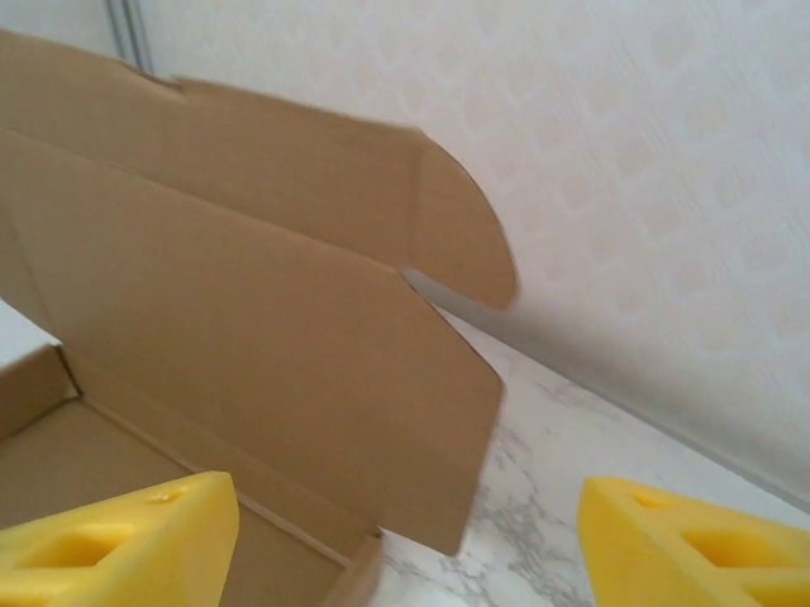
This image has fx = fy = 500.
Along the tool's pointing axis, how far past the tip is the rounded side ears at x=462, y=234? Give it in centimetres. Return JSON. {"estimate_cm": 7.1}
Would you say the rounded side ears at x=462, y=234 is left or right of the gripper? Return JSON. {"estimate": "right"}
